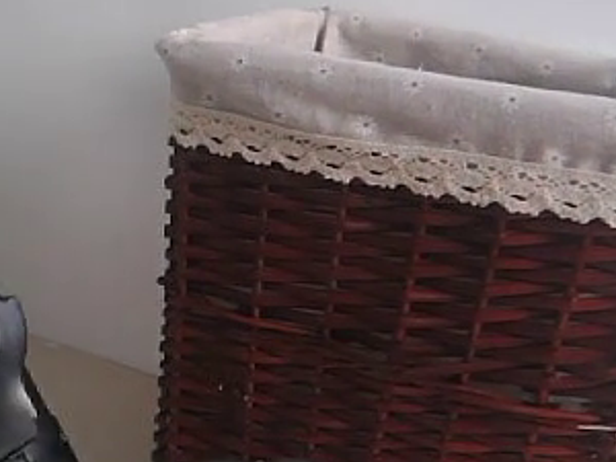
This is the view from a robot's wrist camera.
- the surface at <259, 171> observed depth (centimetres): 55
- the surface at <177, 456> depth (from camera) (centimetres): 64
- farther object (the surface at <163, 434> | the surface at <200, 58>): surface at <163, 434>
- the surface at <413, 360> depth from viewpoint (centimetres): 55
- nearer to lens (the surface at <62, 220> / the surface at <543, 103>): surface at <543, 103>
